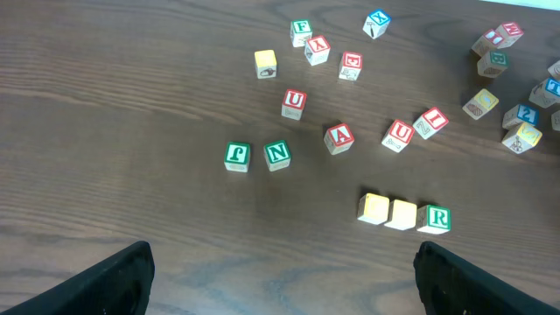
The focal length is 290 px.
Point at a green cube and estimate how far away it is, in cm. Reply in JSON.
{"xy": [434, 215], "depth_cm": 35.8}
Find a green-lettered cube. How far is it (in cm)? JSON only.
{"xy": [238, 150], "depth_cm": 37.7}
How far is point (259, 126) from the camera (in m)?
0.426
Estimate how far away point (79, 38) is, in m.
0.472
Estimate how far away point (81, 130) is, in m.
0.408
